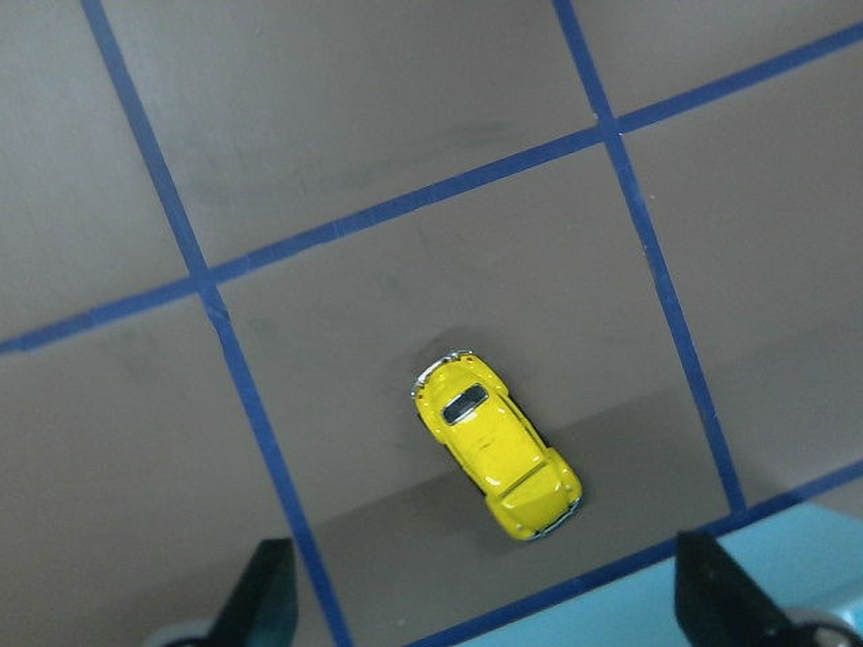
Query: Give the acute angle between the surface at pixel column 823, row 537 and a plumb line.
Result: about 2°
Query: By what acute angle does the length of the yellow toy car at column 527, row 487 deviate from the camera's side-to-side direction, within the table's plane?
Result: about 53°
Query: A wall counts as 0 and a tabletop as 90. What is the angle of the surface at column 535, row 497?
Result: about 79°
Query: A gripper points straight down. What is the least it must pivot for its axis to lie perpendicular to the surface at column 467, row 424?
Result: about 12°
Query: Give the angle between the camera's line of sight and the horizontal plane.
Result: about 86°
